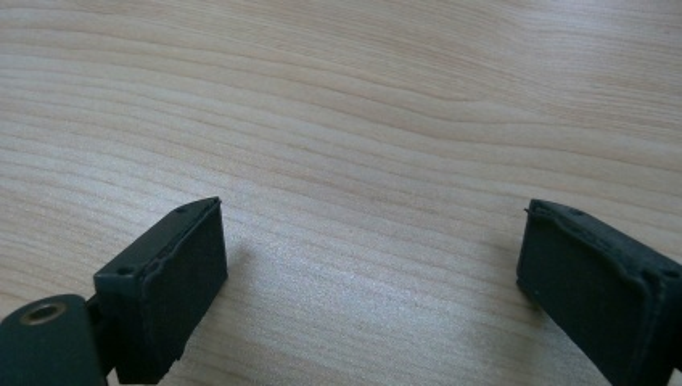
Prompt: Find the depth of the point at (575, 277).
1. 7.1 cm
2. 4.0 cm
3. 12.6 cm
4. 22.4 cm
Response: 1

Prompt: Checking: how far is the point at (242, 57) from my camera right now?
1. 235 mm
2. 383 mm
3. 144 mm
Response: 3

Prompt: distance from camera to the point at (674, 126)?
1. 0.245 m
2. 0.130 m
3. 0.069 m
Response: 2

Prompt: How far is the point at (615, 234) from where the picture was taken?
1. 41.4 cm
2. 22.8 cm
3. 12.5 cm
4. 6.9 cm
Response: 4

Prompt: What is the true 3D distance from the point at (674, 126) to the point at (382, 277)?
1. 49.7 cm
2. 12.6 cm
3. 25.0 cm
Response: 2

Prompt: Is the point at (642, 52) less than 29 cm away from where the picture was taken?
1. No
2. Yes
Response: 2

